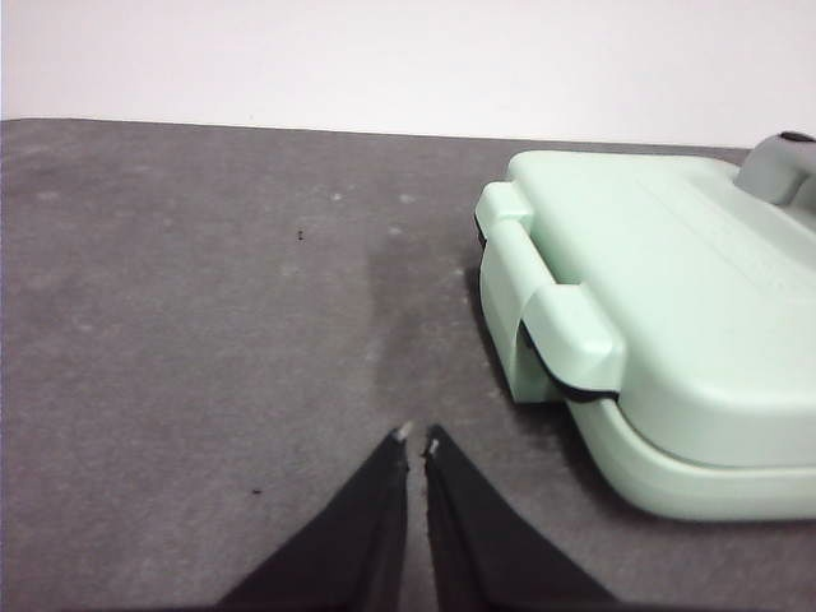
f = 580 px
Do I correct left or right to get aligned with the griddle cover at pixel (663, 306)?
right

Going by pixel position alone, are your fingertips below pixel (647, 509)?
no

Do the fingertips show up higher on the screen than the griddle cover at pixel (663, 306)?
no

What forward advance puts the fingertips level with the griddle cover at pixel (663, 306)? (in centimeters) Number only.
11.5

